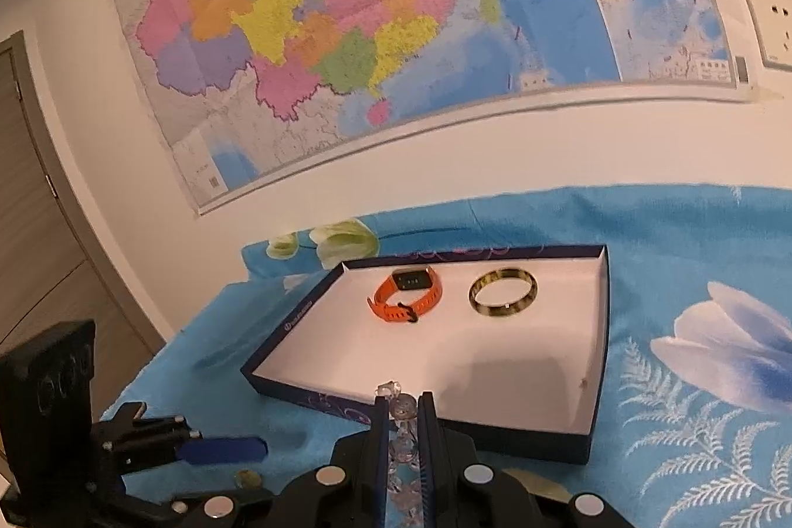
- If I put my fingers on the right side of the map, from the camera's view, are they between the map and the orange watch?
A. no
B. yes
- B
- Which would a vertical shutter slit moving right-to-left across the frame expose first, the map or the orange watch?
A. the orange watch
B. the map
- A
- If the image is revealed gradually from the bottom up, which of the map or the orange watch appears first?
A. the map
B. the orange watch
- B
